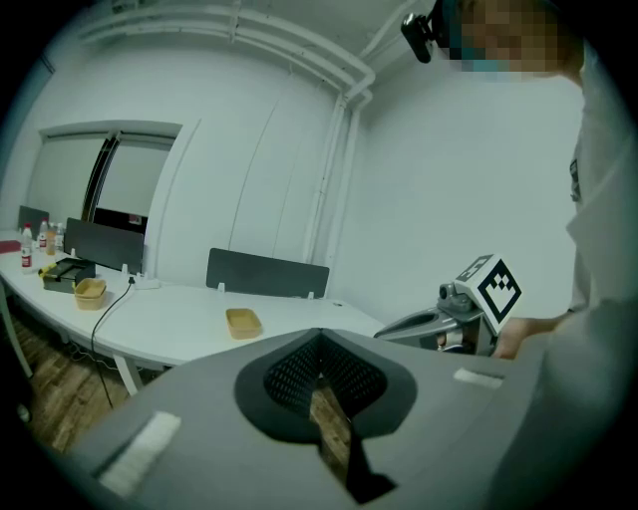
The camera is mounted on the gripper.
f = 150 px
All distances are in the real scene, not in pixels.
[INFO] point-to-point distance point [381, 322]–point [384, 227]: 25.6 inches
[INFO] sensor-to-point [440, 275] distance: 27.1 inches
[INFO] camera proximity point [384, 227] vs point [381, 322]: Point [381, 322]
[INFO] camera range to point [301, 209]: 44.4 inches
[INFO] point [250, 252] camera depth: 38.1 inches
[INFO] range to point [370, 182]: 47.1 inches
